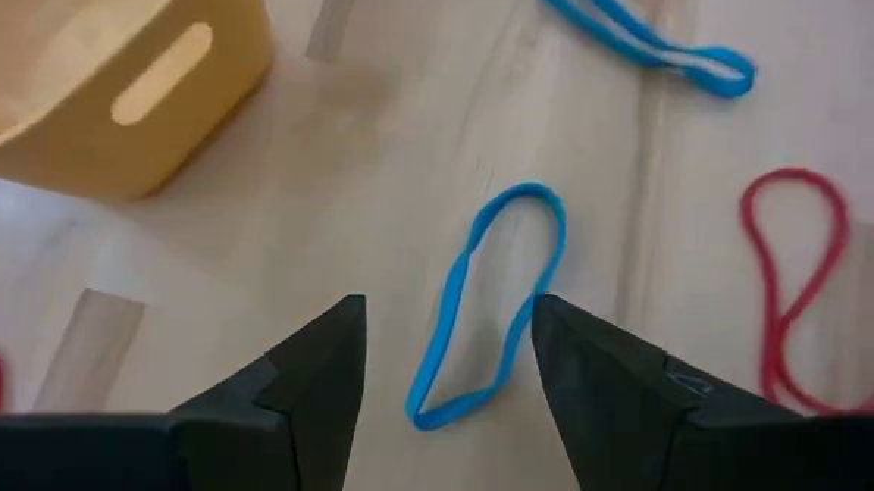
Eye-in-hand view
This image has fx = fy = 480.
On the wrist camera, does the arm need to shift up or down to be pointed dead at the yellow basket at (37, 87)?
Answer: Up
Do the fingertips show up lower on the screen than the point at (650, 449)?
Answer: No
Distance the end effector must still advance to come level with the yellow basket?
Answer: 0.076m
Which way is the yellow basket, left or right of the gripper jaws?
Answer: Left
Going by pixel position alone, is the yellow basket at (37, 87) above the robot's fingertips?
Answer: Yes
